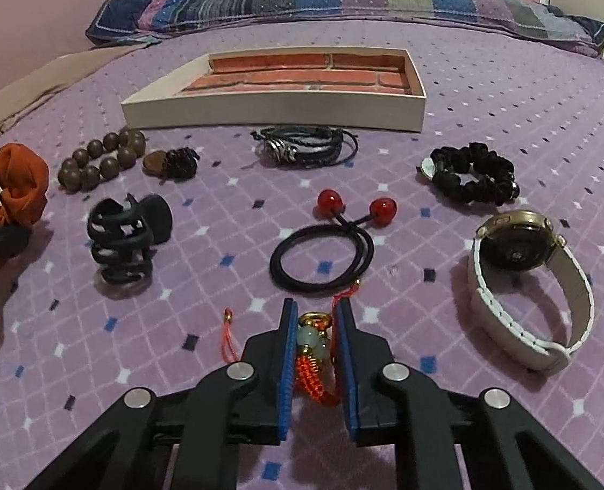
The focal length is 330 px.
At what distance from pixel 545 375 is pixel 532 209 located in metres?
0.13

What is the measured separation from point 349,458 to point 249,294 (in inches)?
3.56

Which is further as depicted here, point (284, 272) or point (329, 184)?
point (329, 184)

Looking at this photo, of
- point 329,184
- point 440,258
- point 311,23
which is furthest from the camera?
point 311,23

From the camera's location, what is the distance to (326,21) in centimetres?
91.3

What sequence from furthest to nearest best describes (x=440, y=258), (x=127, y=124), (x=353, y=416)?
(x=127, y=124) > (x=440, y=258) > (x=353, y=416)

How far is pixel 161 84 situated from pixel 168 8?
107.9cm

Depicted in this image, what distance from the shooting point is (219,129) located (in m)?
0.31

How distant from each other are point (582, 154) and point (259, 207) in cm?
33.3

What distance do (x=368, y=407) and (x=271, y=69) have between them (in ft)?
1.69

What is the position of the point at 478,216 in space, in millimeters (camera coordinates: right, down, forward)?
(112, -17, 190)

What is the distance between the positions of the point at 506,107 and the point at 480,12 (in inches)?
35.66

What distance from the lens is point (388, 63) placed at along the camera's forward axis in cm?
44.2

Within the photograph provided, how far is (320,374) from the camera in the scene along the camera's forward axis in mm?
118

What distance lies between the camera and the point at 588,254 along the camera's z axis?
0.507ft

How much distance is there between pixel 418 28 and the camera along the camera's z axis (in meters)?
0.80

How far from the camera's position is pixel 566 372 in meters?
0.11

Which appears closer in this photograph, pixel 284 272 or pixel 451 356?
pixel 451 356

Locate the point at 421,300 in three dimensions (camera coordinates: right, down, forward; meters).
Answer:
(0.057, 0.027, 0.150)

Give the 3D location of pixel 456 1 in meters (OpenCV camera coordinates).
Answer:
(0.545, -0.857, 0.850)

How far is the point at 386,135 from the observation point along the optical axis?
0.898 ft

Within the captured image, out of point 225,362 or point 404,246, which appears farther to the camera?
point 404,246

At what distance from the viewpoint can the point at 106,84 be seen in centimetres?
57.6
